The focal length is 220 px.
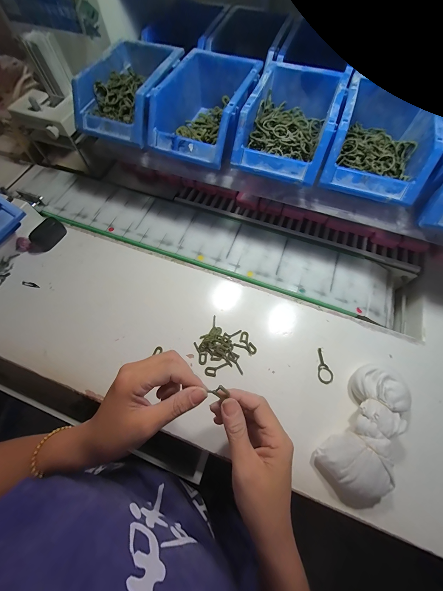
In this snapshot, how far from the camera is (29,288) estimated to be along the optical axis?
1.328 ft

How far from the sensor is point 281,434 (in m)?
0.21

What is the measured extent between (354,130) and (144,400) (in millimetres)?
466

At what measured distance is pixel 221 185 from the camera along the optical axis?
0.36m

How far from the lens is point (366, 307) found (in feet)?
1.23

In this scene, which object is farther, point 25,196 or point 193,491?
point 25,196

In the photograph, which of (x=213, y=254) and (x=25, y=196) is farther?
(x=25, y=196)

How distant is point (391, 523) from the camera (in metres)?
0.28

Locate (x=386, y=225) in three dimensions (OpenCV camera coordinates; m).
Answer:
(0.239, -0.102, 0.326)

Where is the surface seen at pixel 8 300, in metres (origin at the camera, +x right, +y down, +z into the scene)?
(-0.375, 0.008, 0.396)

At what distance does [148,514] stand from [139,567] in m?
0.04

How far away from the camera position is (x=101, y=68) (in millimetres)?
358

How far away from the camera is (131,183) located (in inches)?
20.76

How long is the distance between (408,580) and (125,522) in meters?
1.38

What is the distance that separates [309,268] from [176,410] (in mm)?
323

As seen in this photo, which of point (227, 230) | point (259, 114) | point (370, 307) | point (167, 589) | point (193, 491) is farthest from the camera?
point (227, 230)

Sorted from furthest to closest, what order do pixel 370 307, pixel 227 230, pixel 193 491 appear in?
pixel 227 230 → pixel 370 307 → pixel 193 491

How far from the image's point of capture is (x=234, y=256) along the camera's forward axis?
0.42m

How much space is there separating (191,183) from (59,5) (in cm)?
35.0

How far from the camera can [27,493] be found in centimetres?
18.1

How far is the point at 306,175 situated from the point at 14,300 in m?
0.52

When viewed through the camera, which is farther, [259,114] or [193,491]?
[259,114]

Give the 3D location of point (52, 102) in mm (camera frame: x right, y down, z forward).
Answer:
(-343, -392, 456)
